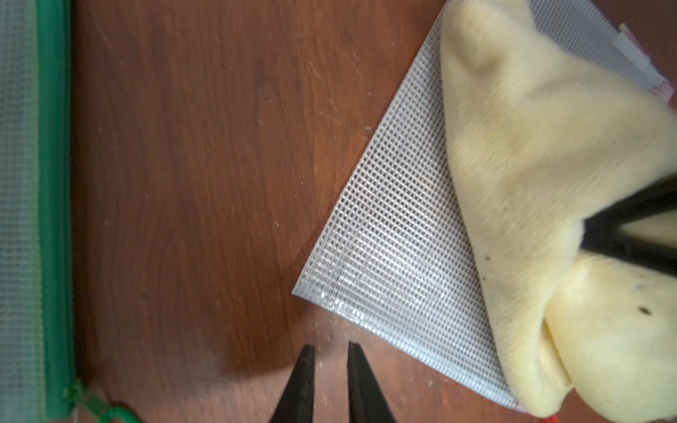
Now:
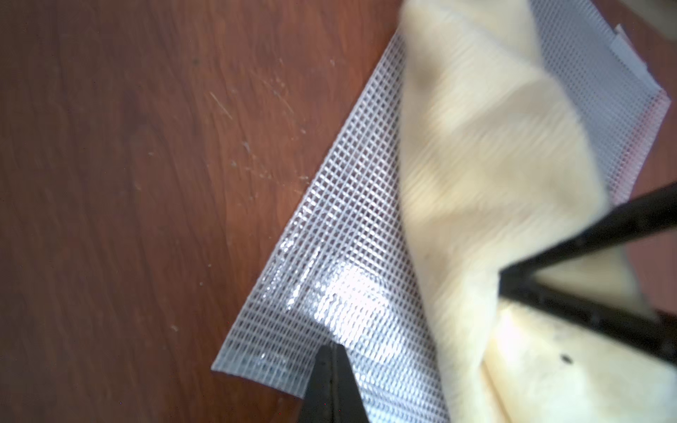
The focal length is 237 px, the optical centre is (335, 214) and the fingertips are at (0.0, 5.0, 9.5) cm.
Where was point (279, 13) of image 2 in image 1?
[357, 7]
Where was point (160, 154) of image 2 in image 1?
[275, 102]
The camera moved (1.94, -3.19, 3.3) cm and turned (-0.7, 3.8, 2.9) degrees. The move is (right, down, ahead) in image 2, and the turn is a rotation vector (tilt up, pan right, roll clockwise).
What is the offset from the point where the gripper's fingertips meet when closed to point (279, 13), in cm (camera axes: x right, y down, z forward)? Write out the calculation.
Same point in image 1: (357, 7)
Lens distortion: small
Without the rotation = (357, 7) rotated by (0.7, -3.8, -2.9) degrees = (331, 2)
Disparity in x = 331 − 279 = 52 px
Pixels from centre = 331 − 335 = -4 px
Depth = (focal length × move right − pixels from centre × move ahead) / disparity = (237 × 1.94 − (-4) × 3.3) / 52 = (459.78 − (-13.2)) / 52 = 472.98 / 52 = 9.1 cm
Right of the camera ≈ -2.2 cm
Down from the camera ≈ -7.2 cm
From the fingertips = (right, down, depth) − fingertips = (-2.2, -7.2, 9.1) − (0.0, 5.0, 9.5) = (-2.2, -12.2, -0.4) cm
Would the fingertips close on that exact spot? no
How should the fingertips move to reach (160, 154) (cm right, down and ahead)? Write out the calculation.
Same point in image 1: (275, 102)
Lens distortion: small
Without the rotation = (275, 102) rotated by (0.7, -3.8, -2.9) degrees = (252, 100)
Disparity in x = 252 − 160 = 92 px
Pixels from centre = 252 − 335 = -83 px
Depth = (focal length × move right − pixels from centre × move ahead) / disparity = (237 × 1.94 − (-83) × 3.3) / 92 = (459.78 − (-273.9)) / 92 = 733.68 / 92 = 8.0 cm
Right of the camera = (x − centre x) × depth / focal length = (160 − 335) × 8.0 / 237 = -5.9 cm
Down from the camera = (y − centre y) × depth / focal length = (154 − 214) × 8.0 / 237 = -2.0 cm
From the fingertips = (right, down, depth) − fingertips = (-5.9, -2.0, 8.0) − (0.0, 5.0, 9.5) = (-5.9, -7.0, -1.5) cm
Would the fingertips close on that exact spot? no
